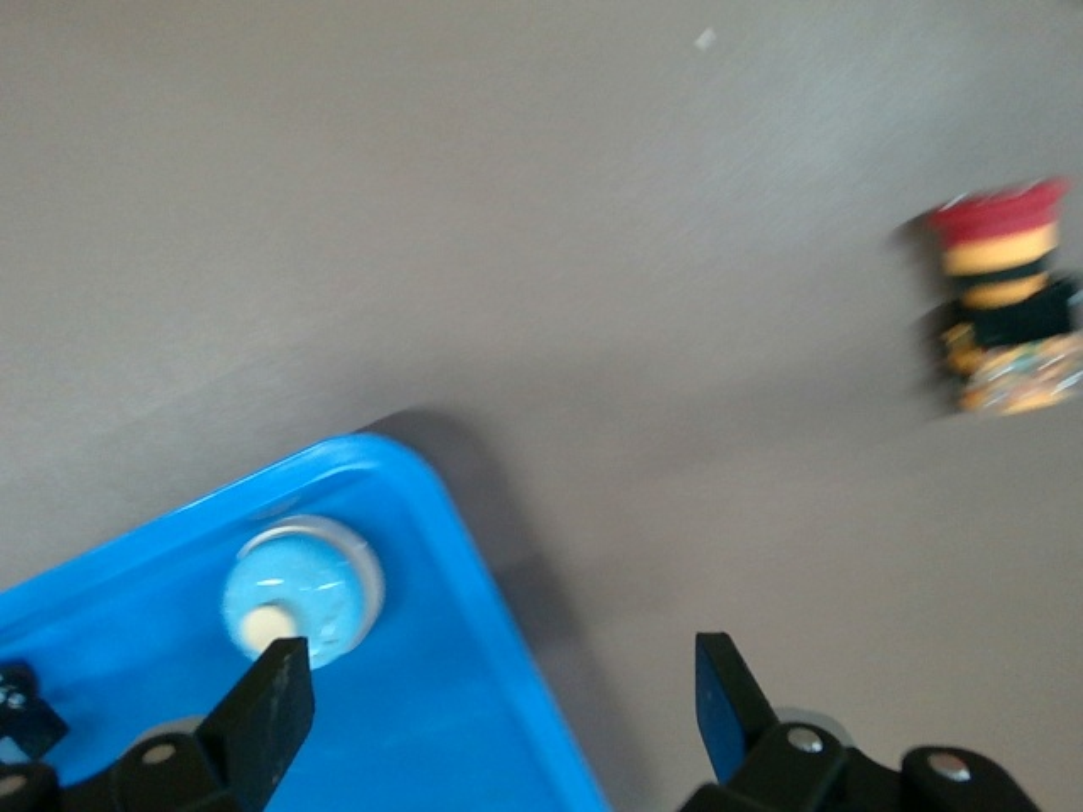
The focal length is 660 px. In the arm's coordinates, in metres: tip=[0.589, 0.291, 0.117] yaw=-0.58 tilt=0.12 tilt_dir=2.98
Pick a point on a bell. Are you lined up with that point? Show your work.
Bell: pixel (305, 587)
Going straight down, the gripper lands at: (548, 501)
Offset right in the picture ≈ -0.093 m
Offset up in the picture ≈ -0.025 m
Picture right, in the arm's axes = (cos(yaw), sin(yaw)) = (cos(-0.58), sin(-0.58)) = (0.836, -0.548)
Picture up, in the arm's axes = (-sin(yaw), cos(yaw)) = (0.548, 0.836)
Move = offset right * picture right + offset up * picture up = -0.093 * (0.836, -0.548) + (-0.025) * (0.548, 0.836) = (-0.091, 0.030) m
Target = tip + move = (0.589, 0.291) + (-0.091, 0.030) = (0.498, 0.321) m
Length of the move = sqrt((-0.091)^2 + 0.030^2) = 0.096 m
Lined up (within 0.02 m)? 0.096 >= 0.02, so no
